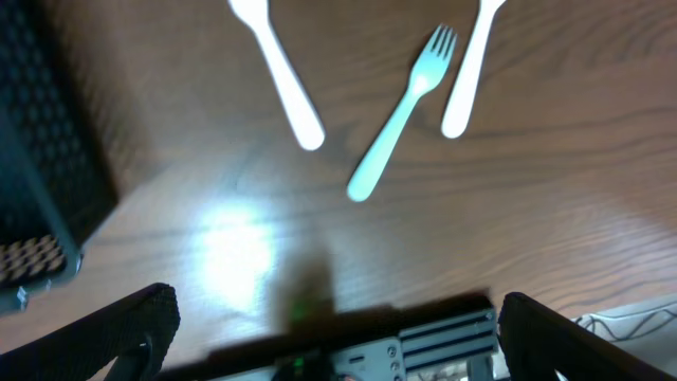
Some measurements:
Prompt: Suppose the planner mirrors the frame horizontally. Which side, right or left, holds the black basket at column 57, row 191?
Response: Right

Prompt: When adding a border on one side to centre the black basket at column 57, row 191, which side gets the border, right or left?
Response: Left

